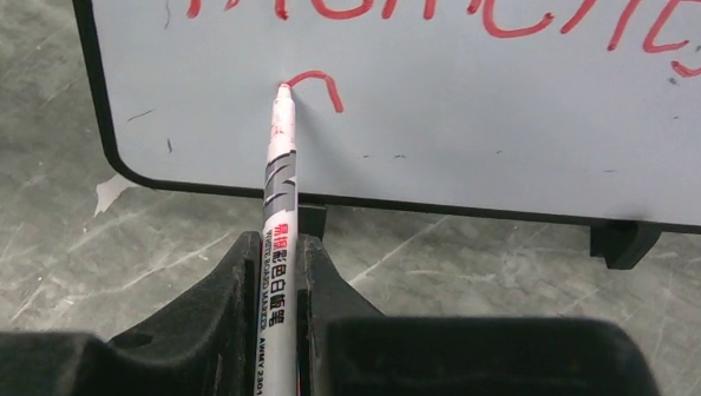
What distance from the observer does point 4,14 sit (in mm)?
228

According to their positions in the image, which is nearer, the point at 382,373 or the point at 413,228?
the point at 382,373

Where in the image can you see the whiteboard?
(503, 129)

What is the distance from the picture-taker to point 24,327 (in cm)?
21.8

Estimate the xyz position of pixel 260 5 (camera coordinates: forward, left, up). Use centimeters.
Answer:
(15.3, 2.8, 5.9)

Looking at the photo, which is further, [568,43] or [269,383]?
[568,43]

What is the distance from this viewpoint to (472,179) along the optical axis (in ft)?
0.727

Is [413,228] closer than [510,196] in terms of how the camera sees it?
No

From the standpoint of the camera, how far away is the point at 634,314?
284 millimetres

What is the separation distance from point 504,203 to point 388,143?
2.62 inches

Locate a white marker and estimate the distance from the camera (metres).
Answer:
[280,259], 0.133 metres

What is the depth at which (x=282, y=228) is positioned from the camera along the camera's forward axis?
0.141 m

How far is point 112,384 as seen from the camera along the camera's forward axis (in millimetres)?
45

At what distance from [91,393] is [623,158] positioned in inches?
8.82

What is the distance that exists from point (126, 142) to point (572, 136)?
174 millimetres

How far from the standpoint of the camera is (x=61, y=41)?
233 millimetres

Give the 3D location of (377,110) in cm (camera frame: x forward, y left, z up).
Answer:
(18.9, -0.9, 3.2)

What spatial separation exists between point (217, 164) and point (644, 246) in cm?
20.2

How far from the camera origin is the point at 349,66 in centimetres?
17.4
